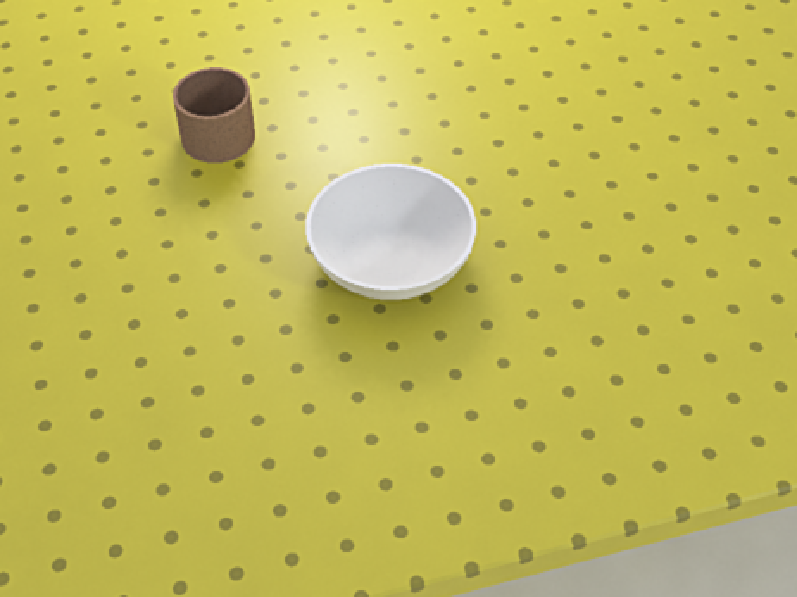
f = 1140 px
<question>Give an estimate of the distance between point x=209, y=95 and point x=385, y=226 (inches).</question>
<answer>7.7 in</answer>
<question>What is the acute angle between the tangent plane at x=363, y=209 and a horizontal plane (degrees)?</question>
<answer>41°</answer>
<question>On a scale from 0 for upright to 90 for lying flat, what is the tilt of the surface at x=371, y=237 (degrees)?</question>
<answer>89°</answer>
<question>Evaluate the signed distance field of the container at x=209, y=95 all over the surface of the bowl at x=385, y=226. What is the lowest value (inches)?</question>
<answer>4.0 in</answer>
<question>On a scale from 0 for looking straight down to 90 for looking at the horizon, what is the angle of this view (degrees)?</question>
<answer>39°</answer>
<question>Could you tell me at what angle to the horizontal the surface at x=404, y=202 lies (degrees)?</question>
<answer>44°</answer>
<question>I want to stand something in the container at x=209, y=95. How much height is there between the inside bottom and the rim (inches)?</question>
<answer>1.7 in</answer>
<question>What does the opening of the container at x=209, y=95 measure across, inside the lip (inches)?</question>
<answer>2.2 in</answer>
